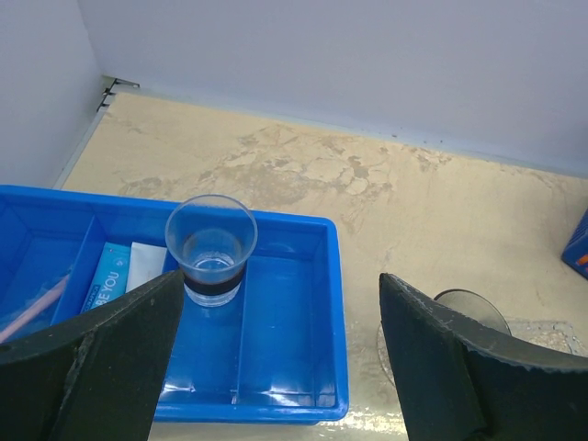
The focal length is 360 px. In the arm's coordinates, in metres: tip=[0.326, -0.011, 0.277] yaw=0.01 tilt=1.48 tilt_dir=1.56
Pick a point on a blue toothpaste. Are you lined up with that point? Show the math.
Blue toothpaste: at (108, 282)
Where the gripper would land if lowered vertically: (247, 400)
Offset right in the picture ~ -0.152 m
Offset up in the picture ~ 0.103 m
Picture right, in the arm's axes = (cos(yaw), sin(yaw)) = (cos(0.01), sin(0.01)) = (1.000, 0.010)
Picture up, in the arm's axes = (-sin(yaw), cos(yaw)) = (-0.010, 1.000)
Move = offset right * picture right + offset up * picture up = -0.152 * (1.000, 0.010) + 0.103 * (-0.010, 1.000) = (-0.153, 0.101) m
Target = tip + move = (0.326, -0.011) + (-0.153, 0.101) = (0.173, 0.090) m
Length of the move = sqrt((-0.153)**2 + 0.101**2) = 0.183 m
Lined up (within 0.02 m)? 0.183 >= 0.02, so no
